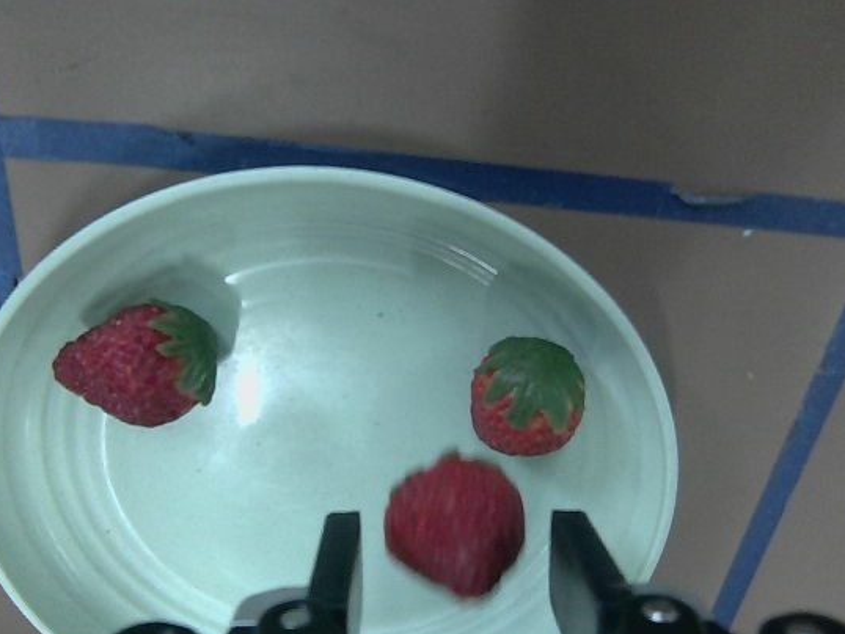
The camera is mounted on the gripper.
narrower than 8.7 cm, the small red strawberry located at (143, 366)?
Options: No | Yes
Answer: Yes
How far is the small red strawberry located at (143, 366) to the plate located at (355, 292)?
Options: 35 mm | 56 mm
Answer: 56 mm
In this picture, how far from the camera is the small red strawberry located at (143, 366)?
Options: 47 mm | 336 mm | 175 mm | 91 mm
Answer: 175 mm
